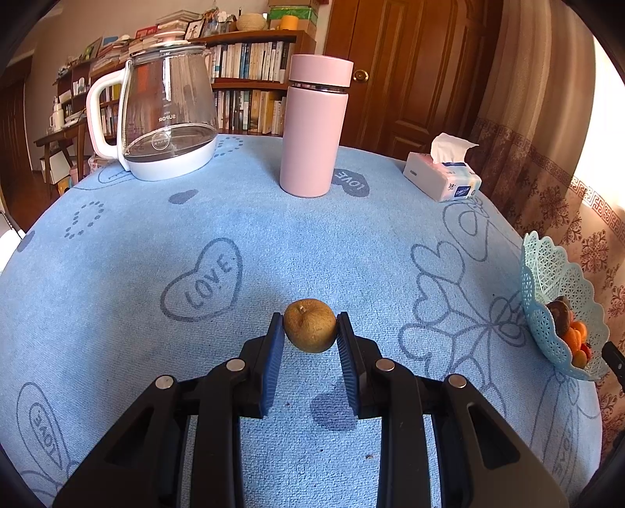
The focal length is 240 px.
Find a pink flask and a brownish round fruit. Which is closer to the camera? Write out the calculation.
Pink flask: pixel (320, 80), depth: about 18.0 cm
Brownish round fruit: pixel (309, 320), depth: about 10.7 cm
Comparison: 10.7 < 18.0
Closer: brownish round fruit
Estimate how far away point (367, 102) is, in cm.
97.6
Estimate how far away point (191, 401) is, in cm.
6.1
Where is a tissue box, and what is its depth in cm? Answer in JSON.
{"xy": [448, 180], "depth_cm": 29.9}
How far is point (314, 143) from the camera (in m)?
0.230
